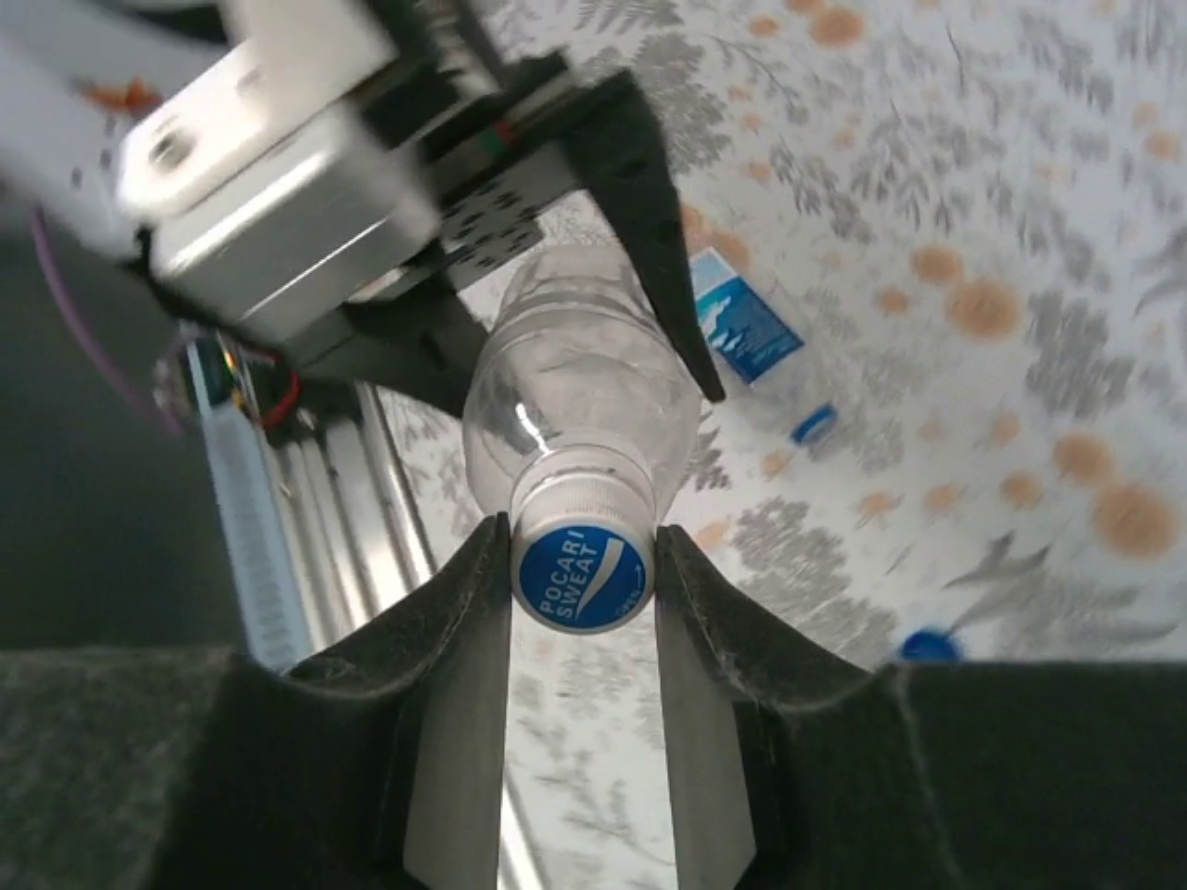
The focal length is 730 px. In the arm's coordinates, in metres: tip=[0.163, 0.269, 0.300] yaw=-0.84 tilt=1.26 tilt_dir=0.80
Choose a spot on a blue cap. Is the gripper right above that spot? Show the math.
Blue cap: at (583, 577)
Spot straight below the gripper: (588, 535)
Offset right in the picture ≈ 0.007 m
Offset up in the picture ≈ -0.016 m
Picture right, in the arm's axes = (cos(yaw), sin(yaw)) = (cos(-0.84), sin(-0.84)) = (0.667, -0.745)
Picture up, in the arm's axes = (-sin(yaw), cos(yaw)) = (0.745, 0.667)
Move = offset right × picture right + offset up × picture up = 0.007 × (0.667, -0.745) + (-0.016) × (0.745, 0.667) = (-0.007, -0.016) m
Target = tip + move = (0.163, 0.269) + (-0.007, -0.016) = (0.156, 0.253) m
Length of the move = √((-0.007)² + (-0.016)²) = 0.017 m
Lined up (within 0.02 m)? 0.017 < 0.02, so yes
